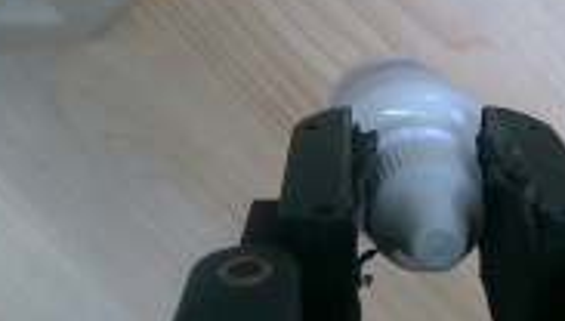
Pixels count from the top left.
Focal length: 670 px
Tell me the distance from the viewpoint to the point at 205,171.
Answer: roughly 26.0 cm
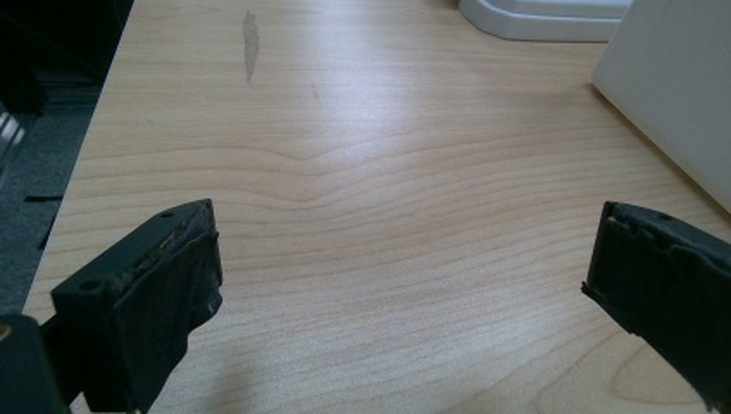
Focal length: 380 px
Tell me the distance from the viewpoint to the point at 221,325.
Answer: roughly 11.1 cm
